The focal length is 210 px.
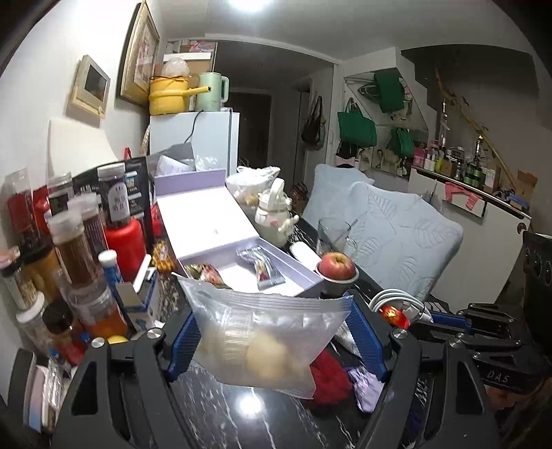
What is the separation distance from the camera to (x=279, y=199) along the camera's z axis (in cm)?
56.5

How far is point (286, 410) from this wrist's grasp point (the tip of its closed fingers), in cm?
22.2

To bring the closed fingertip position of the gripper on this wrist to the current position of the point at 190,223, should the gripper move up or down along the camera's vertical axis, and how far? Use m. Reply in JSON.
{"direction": "up", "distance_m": 0.061}

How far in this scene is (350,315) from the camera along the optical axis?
0.325 feet

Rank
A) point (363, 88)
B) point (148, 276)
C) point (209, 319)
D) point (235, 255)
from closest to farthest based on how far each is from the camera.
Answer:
point (209, 319) → point (148, 276) → point (235, 255) → point (363, 88)

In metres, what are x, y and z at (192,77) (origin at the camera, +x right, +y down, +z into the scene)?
(-0.479, -0.904, 0.917)

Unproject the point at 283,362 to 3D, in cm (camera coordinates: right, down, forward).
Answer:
(0.4, 6.4, 9.1)

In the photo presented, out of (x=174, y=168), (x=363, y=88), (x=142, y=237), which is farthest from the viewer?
(x=363, y=88)

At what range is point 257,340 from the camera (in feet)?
0.292

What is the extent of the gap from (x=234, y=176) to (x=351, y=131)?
5.431ft

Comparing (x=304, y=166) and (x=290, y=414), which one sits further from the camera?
(x=304, y=166)

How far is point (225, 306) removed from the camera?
9.3 cm

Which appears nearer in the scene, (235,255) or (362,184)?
(235,255)

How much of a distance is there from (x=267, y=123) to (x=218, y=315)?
13.762ft

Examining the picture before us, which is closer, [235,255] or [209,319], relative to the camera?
[209,319]

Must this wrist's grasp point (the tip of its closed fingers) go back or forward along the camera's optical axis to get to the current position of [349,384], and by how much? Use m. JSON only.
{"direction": "forward", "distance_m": 0.084}

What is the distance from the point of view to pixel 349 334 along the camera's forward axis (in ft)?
1.023

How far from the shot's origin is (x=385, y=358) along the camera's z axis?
0.063m

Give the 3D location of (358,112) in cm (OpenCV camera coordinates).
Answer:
(89.8, -130.7, 188.2)

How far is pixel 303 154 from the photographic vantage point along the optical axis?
9.869 ft

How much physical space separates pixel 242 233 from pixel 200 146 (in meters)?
0.771

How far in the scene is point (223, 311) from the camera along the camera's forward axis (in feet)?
0.301

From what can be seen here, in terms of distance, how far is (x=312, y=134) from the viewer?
2224mm

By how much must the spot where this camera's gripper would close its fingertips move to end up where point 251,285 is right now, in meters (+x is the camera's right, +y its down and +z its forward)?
(-0.051, 0.080, 0.326)

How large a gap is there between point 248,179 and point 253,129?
3.529 meters

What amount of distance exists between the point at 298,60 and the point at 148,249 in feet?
8.105

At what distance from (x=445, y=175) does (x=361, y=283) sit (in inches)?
58.31
